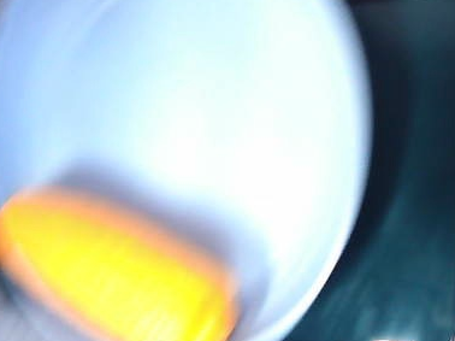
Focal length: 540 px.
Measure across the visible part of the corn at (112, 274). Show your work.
Actual size ~ 5.9 cm
Edge pixels: (82, 332), (142, 217)
Size in pixels = sqrt((142 - 82)**2 + (332 - 217)**2) = 130 px
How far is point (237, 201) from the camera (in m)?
0.23
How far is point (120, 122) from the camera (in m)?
0.26
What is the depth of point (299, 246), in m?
0.21
